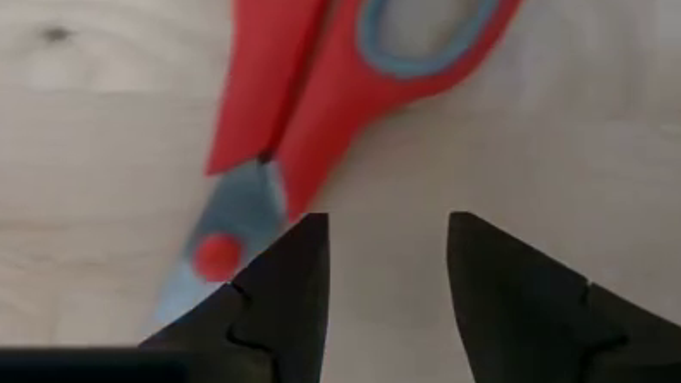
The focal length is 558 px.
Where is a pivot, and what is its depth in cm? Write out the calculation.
Position in the image: (217, 250)
Edges: (193, 258), (240, 258)
Span in pixels = 240 - 193 = 47 px
Actual span ≈ 1.1 cm
Distance = focal length × actual span / span in pixels = 558 × 1.1 / 47 = 13.1 cm
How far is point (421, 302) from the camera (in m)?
0.124
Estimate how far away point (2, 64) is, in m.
0.129
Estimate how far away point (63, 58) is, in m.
0.127
